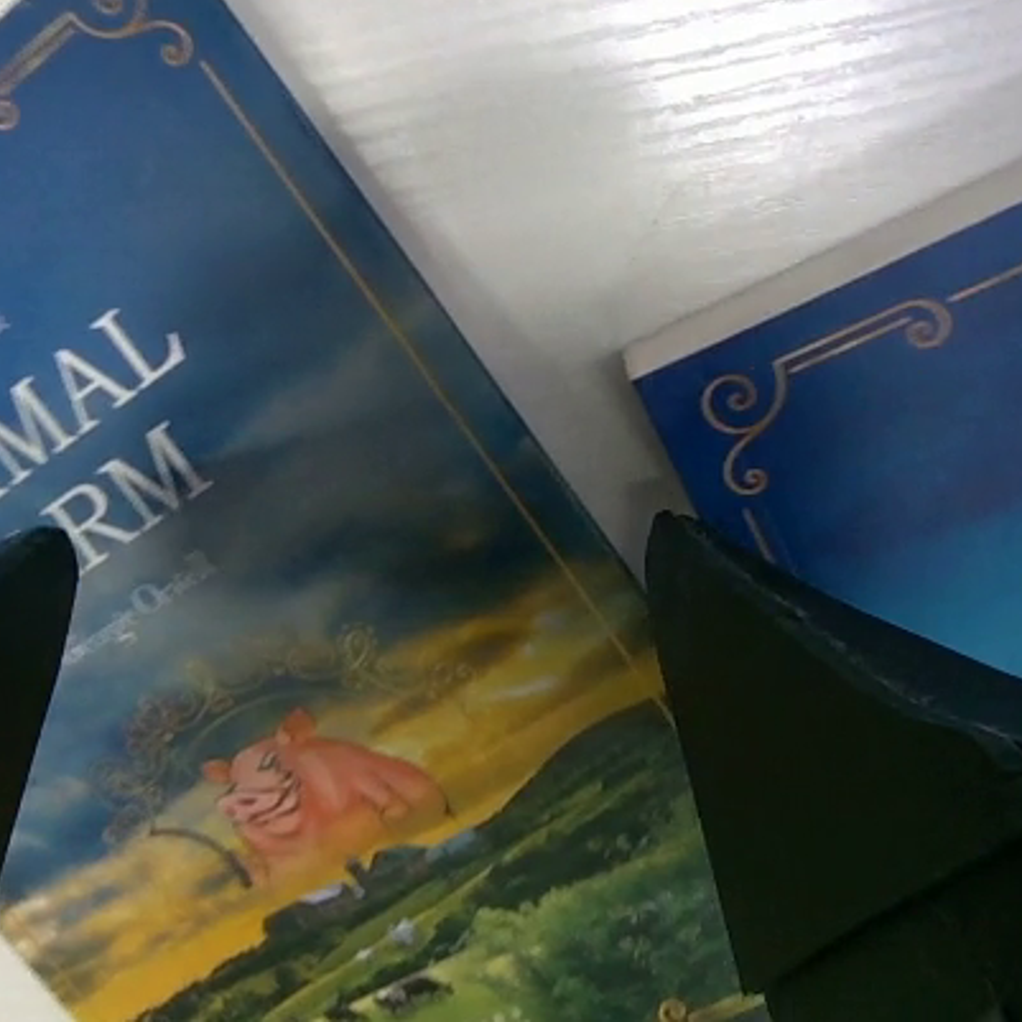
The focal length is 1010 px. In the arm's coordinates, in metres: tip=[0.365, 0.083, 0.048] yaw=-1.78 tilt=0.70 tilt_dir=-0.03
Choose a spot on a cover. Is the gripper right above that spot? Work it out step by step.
Cover: at (355, 773)
Going straight down, the gripper lands at: (370, 525)
Gap right in the image ≈ -0.005 m
Gap up in the image ≈ -0.045 m
Image right, in the arm's axes = (cos(yaw), sin(yaw)) = (cos(-1.78), sin(-1.78)) = (-0.208, -0.978)
Image up, in the arm's axes = (-sin(yaw), cos(yaw)) = (0.978, -0.208)
Move = gap right × image right + gap up × image up = -0.005 × (-0.208, -0.978) + (-0.045) × (0.978, -0.208) = (-0.043, 0.014) m
Target = tip + move = (0.365, 0.083) + (-0.043, 0.014) = (0.322, 0.097) m
Length of the move = √((-0.043)² + 0.014²) = 0.045 m
Lined up (within 0.02 m)? 0.045 ≥ 0.02, so no
